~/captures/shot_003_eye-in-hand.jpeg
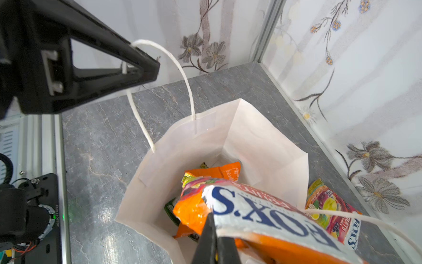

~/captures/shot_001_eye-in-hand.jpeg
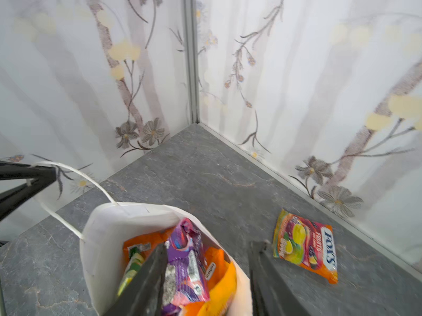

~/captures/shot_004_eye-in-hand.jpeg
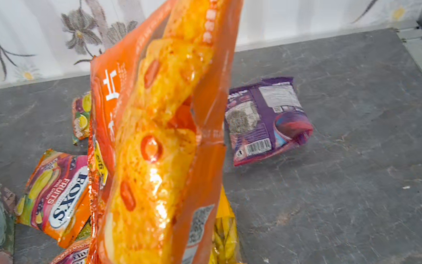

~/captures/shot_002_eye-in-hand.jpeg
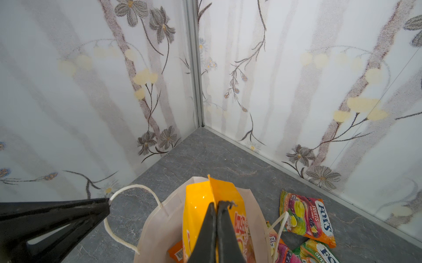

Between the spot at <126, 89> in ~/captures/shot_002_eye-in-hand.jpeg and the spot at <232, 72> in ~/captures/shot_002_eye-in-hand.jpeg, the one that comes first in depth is the spot at <126, 89> in ~/captures/shot_002_eye-in-hand.jpeg.
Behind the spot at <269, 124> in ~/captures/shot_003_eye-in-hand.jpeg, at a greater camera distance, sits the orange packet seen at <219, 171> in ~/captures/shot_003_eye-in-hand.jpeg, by ninety millimetres.
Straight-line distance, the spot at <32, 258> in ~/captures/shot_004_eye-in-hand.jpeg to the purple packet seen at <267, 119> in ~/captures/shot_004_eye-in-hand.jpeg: four hundred twelve millimetres.
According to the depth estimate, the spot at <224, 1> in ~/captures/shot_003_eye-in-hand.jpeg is four hundred seventy-three millimetres from the camera.
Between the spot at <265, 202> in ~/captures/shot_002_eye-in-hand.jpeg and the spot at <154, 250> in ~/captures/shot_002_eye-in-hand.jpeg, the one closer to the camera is the spot at <154, 250> in ~/captures/shot_002_eye-in-hand.jpeg.
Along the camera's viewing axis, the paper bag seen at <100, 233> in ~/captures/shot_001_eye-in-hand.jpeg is two hundred fifty-seven millimetres out.
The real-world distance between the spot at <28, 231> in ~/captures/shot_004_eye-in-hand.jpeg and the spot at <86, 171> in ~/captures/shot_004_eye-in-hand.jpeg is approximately one hundred forty-one millimetres.
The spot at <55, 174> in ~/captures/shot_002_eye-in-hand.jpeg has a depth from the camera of four hundred one millimetres.
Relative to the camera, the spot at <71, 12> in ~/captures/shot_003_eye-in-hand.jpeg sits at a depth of eighty-four millimetres.
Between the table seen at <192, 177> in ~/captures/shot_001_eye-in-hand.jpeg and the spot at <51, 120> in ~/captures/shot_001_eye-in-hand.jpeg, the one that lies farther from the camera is the table seen at <192, 177> in ~/captures/shot_001_eye-in-hand.jpeg.
